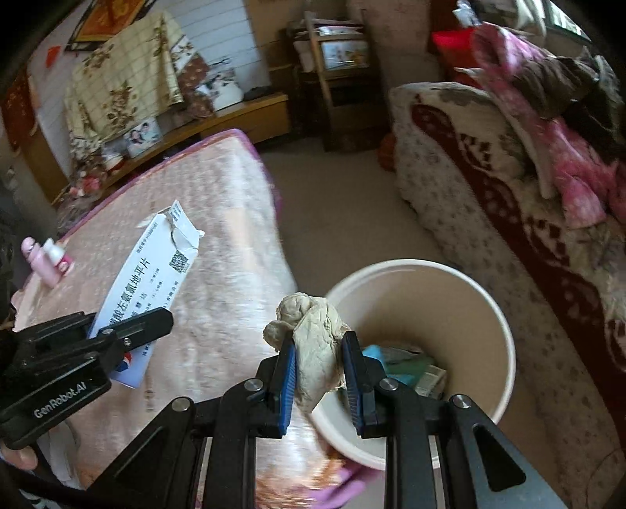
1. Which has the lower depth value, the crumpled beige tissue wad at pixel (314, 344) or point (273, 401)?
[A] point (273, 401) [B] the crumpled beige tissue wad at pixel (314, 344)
A
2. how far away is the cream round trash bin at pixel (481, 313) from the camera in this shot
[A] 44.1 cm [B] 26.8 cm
B
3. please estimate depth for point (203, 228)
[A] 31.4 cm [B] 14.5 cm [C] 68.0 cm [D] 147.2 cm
A
